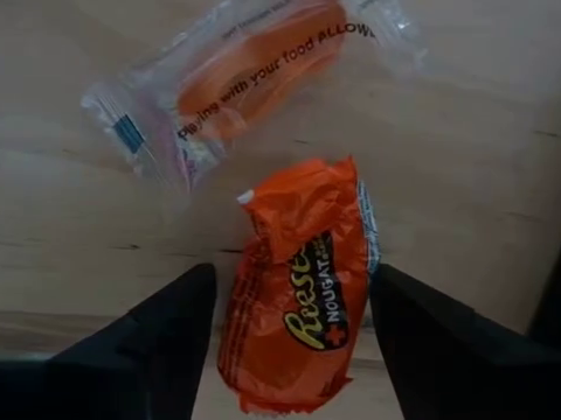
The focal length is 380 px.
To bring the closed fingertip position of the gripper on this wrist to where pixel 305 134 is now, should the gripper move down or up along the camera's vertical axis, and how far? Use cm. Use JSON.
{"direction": "up", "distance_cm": 3.8}

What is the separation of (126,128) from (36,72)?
0.88 inches

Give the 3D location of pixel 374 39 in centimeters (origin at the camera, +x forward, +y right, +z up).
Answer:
(9.7, 2.3, 4.3)

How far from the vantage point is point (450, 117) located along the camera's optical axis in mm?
107

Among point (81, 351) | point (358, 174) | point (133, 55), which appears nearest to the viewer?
point (81, 351)

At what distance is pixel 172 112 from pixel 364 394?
103mm

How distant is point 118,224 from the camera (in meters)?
0.093

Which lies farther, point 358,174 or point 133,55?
point 358,174

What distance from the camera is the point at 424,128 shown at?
10.6 centimetres

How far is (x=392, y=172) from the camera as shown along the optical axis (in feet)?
0.350

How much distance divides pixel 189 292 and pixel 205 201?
0.080 feet

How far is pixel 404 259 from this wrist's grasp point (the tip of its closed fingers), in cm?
3.5

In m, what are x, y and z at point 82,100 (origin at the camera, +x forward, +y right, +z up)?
(0.084, -0.046, 0.025)

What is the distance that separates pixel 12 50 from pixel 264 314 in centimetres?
8.3

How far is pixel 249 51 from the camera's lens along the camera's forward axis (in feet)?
0.297

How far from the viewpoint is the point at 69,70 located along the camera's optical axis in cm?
8.2

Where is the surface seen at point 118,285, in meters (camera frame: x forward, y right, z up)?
(0.096, -0.042, -0.020)

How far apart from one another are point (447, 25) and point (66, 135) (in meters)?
0.099

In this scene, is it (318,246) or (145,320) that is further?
(318,246)

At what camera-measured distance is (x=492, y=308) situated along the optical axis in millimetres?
127

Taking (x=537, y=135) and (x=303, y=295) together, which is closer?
(x=303, y=295)

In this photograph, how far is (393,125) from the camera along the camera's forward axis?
0.104m

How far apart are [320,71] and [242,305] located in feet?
0.202

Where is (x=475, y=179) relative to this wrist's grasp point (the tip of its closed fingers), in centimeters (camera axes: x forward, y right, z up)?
(0.4, 5.4, 2.8)

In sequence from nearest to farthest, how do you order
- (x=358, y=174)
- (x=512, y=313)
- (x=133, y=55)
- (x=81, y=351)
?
1. (x=81, y=351)
2. (x=133, y=55)
3. (x=358, y=174)
4. (x=512, y=313)

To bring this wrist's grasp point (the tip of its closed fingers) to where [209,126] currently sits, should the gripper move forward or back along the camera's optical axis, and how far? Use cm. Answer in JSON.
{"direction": "back", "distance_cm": 1.7}

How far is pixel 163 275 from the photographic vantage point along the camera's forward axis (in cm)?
9.8
